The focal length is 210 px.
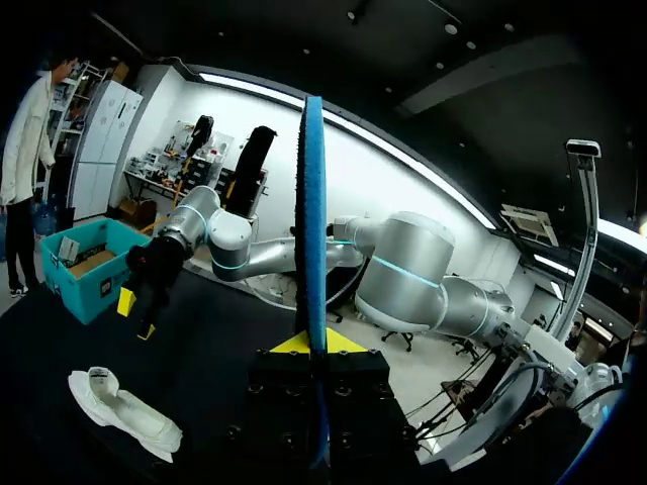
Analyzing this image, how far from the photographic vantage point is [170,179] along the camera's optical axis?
2.416m

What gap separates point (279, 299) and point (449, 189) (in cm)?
338.2

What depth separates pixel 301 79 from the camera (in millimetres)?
2347

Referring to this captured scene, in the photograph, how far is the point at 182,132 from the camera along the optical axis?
8.349ft

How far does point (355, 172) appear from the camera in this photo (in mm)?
3143

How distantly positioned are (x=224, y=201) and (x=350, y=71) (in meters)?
2.590

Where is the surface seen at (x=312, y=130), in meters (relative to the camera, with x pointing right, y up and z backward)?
(-0.003, 0.041, -0.067)

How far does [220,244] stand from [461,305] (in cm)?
49.8

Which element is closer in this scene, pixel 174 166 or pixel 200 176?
pixel 200 176

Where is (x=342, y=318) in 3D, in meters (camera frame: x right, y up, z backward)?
(0.278, -0.953, -2.756)

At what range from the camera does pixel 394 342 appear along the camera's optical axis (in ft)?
8.881

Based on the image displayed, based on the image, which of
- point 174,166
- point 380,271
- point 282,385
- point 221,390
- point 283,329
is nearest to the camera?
point 282,385

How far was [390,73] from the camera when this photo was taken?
2040 millimetres

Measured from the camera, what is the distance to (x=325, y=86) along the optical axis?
95.29 inches

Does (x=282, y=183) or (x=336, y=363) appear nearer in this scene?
(x=336, y=363)

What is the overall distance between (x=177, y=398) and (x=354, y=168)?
333.8cm

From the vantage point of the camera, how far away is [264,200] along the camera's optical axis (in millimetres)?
3020

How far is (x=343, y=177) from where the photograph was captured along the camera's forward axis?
3130 millimetres

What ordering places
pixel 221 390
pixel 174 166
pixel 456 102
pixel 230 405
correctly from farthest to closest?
pixel 174 166 → pixel 456 102 → pixel 221 390 → pixel 230 405

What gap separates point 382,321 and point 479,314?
22.3 cm

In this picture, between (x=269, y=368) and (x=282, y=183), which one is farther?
(x=282, y=183)

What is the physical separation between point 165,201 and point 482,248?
6386 millimetres

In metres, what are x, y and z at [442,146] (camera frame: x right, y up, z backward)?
(1.991, 1.682, -2.823)
